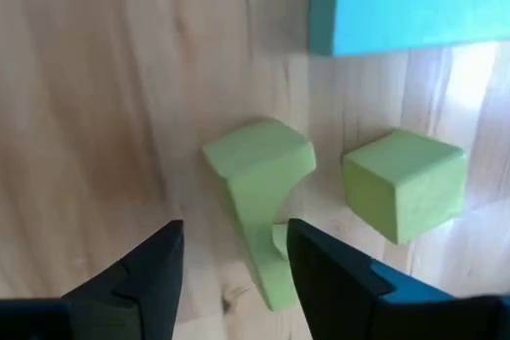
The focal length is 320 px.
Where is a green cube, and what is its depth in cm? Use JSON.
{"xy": [401, 182], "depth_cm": 11.2}
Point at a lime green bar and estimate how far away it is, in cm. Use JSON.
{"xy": [257, 187], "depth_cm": 9.4}
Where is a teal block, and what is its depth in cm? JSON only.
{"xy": [409, 24], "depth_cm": 10.2}
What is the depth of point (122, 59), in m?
0.10
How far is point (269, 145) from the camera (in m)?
0.10
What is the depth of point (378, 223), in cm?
13.0
